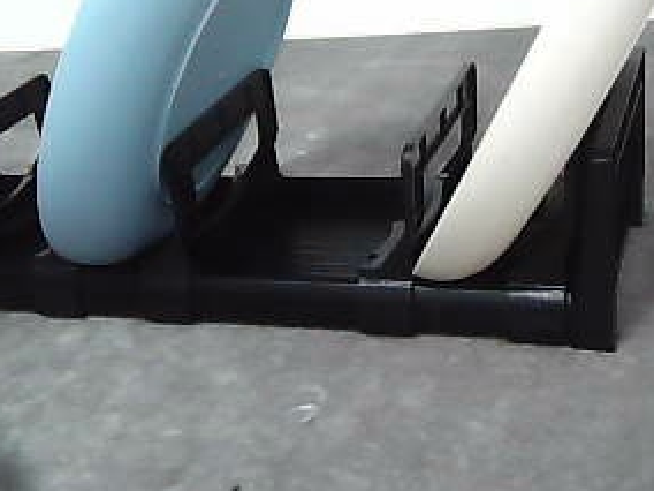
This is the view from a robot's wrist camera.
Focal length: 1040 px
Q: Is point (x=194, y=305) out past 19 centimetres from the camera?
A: yes
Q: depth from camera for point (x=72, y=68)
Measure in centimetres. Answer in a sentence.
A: In camera coordinates, point (x=72, y=68) has a depth of 35.6 centimetres.
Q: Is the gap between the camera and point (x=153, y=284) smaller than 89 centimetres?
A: yes
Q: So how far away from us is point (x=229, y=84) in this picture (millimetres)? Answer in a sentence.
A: Relative to the camera, point (x=229, y=84) sits at a depth of 469 millimetres.
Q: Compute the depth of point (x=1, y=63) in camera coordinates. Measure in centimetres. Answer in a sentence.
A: Relative to the camera, point (x=1, y=63) sits at a depth of 87.5 centimetres.
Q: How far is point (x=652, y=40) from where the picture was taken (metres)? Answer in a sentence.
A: In this image, the depth of point (x=652, y=40) is roughly 0.693 metres.
